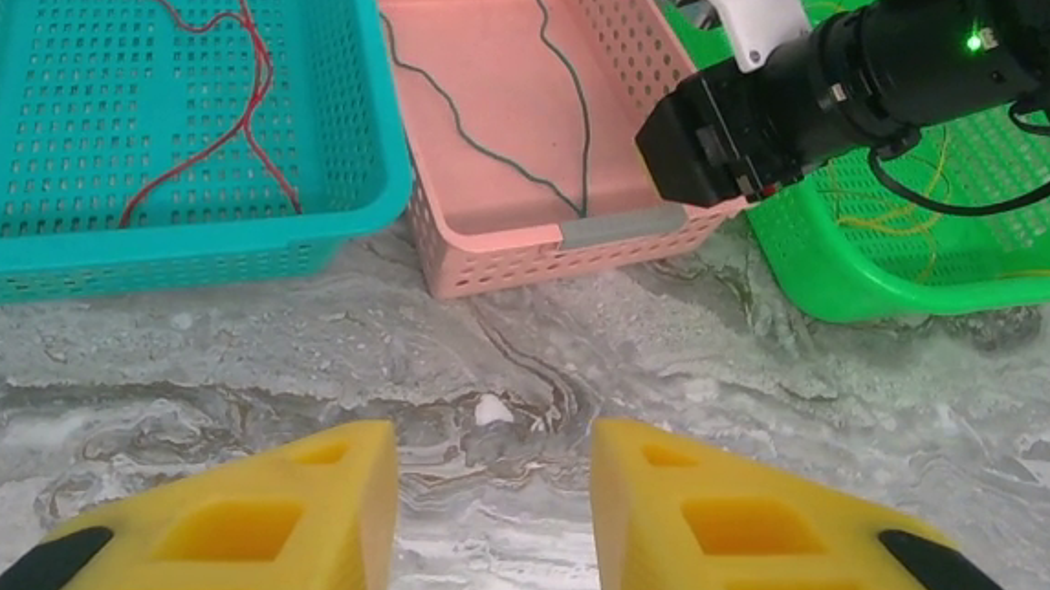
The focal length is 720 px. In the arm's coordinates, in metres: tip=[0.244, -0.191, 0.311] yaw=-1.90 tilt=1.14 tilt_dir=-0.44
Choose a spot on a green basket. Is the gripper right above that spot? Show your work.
Green basket: at (878, 290)
Where the gripper would land: below the image
Offset right in the image ≈ 0.263 m
Offset up in the image ≈ 0.174 m
Image right, in the arm's axes = (cos(yaw), sin(yaw)) = (cos(-1.90), sin(-1.90)) = (-0.323, -0.946)
Image up, in the arm's axes = (-sin(yaw), cos(yaw)) = (0.946, -0.323)
Move = offset right · image right + offset up · image up = 0.263 · (-0.323, -0.946) + 0.174 · (0.946, -0.323) = (0.080, -0.305) m
New position = tip + move = (0.244, -0.191) + (0.080, -0.305) = (0.324, -0.496) m
Length of the move = √(0.080² + (-0.305)²) = 0.315 m
Lined up (within 0.02 m)? 0.315 ≥ 0.02, so no
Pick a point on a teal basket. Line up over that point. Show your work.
Teal basket: at (127, 262)
Where the gripper would land: below the image
Offset right in the image ≈ -0.115 m
Offset up in the image ≈ 0.137 m
Image right, in the arm's axes = (cos(yaw), sin(yaw)) = (cos(-1.90), sin(-1.90)) = (-0.323, -0.946)
Image up, in the arm's axes = (-sin(yaw), cos(yaw)) = (0.946, -0.323)
Move = offset right · image right + offset up · image up = -0.115 · (-0.323, -0.946) + 0.137 · (0.946, -0.323) = (0.167, 0.065) m
New position = tip + move = (0.244, -0.191) + (0.167, 0.065) = (0.411, -0.126) m
Length of the move = √(0.167² + 0.065²) = 0.179 m
Lined up before moving (within 0.02 m)? 0.179 ≥ 0.02, so no
